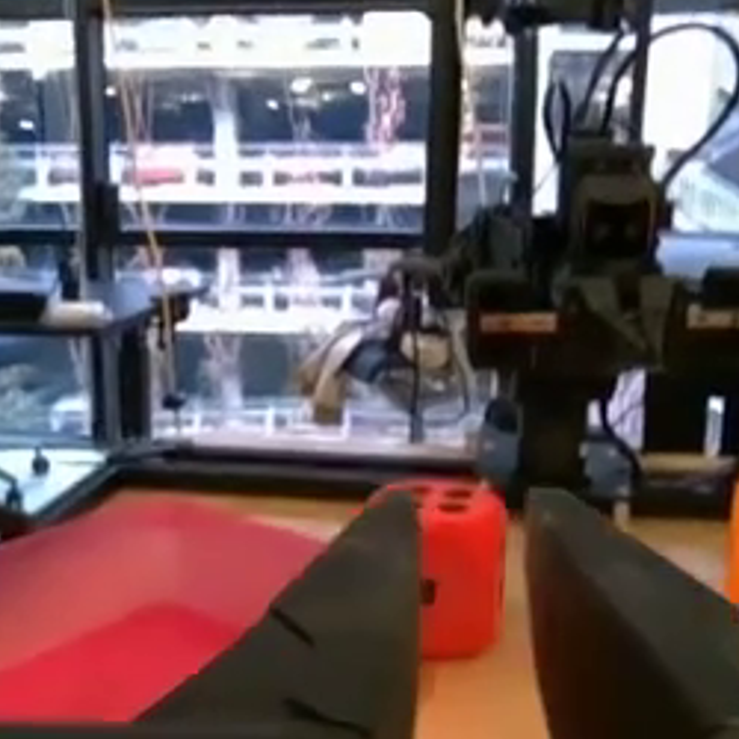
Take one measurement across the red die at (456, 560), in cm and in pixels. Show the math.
Actual span ≈ 11.3 cm
Endpoints: (429, 481), (487, 649)
Span in the image = √((487 - 429)² + (649 - 481)²) = 178 px
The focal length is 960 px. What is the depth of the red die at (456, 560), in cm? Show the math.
Depth = focal length × actual span / span in the image = 960 × 11.3 / 178 = 60.9 cm
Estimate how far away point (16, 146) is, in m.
3.128
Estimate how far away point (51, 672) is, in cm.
58.4
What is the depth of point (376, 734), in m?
0.062
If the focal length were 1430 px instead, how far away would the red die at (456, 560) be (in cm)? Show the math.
Depth = focal length × actual span / span in the image = 1430 × 11.3 / 178 = 90.8 cm
